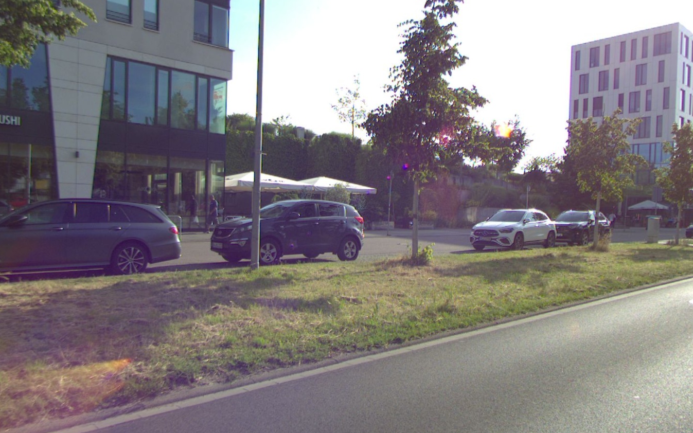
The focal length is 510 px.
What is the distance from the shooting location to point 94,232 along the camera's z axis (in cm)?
940

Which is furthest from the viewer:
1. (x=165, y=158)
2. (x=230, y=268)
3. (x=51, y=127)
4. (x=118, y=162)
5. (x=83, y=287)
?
(x=165, y=158)

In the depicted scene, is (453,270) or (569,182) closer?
(453,270)

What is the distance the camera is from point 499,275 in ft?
36.9

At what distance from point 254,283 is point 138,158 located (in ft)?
49.0

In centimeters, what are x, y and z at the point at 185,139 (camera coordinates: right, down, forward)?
(-714, -330, 2243)

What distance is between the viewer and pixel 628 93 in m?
70.9

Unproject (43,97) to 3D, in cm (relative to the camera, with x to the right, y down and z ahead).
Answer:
(-1132, -428, 1861)

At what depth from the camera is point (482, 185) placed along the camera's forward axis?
41.9m

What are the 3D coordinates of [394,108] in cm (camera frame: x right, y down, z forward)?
(110, -240, 1180)

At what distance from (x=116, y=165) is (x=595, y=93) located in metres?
69.3

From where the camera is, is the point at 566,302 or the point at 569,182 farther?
the point at 569,182

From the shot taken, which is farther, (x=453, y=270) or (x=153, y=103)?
(x=153, y=103)

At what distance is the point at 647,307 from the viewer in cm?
868

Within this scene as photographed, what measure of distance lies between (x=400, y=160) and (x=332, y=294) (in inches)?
183

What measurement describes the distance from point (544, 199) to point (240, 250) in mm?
40259

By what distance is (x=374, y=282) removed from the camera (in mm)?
9677

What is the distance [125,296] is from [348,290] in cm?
352

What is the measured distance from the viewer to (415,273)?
11258mm

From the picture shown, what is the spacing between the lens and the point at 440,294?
800 centimetres

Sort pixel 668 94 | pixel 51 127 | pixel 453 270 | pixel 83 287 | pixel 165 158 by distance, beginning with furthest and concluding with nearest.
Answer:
pixel 668 94
pixel 165 158
pixel 51 127
pixel 453 270
pixel 83 287

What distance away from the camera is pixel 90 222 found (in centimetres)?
943

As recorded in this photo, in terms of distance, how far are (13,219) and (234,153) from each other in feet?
94.9
